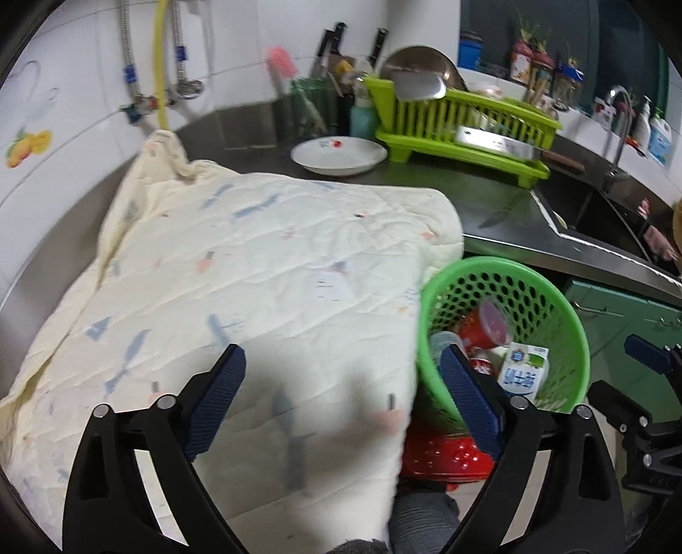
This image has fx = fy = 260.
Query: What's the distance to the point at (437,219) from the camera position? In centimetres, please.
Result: Around 34 cm.
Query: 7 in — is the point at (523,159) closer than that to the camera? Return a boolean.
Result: false
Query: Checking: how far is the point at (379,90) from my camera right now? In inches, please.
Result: Its depth is about 16 in.
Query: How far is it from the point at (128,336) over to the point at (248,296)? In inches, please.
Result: Around 6 in.
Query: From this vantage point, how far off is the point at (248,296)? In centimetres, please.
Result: I'd estimate 27 cm.
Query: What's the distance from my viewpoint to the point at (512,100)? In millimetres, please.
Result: Somewhere near 511 mm.
